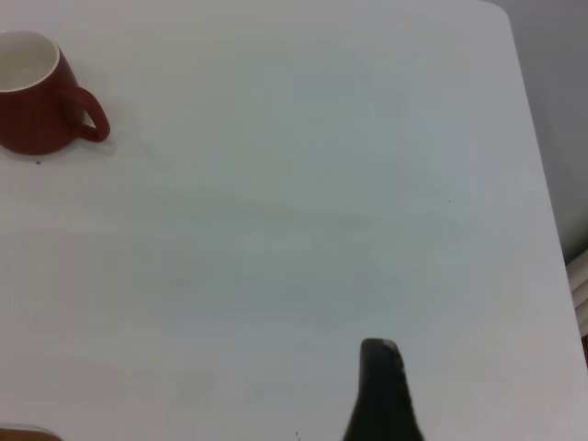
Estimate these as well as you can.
- pixel of the red cup: (38, 109)
- point (379, 353) depth estimate (m): 0.116
- distance from camera to point (36, 374) (m): 0.452
